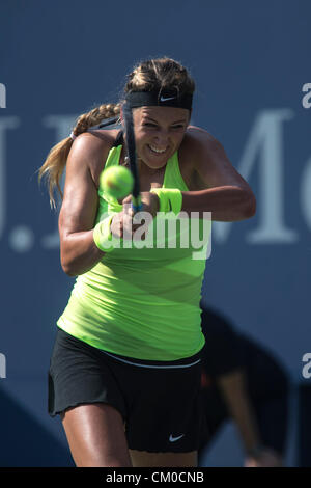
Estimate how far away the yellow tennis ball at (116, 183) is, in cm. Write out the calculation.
Edges: (117, 165), (117, 201)
Physical span ≈ 8.7 cm
Span in pixels = 201 − 165 = 36 px
Focal length ≈ 1530 px
Distance = focal length × physical span ÷ span in pixels = 1530 × 8.7 ÷ 36 = 369.7 cm
